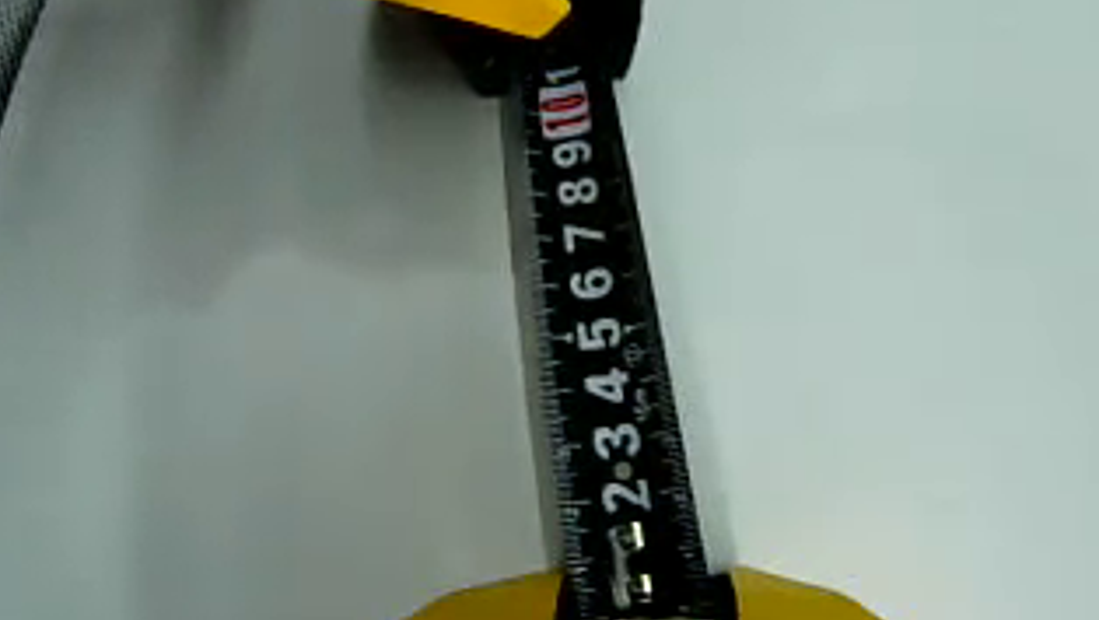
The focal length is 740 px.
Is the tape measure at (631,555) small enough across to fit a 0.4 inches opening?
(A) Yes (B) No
(B)
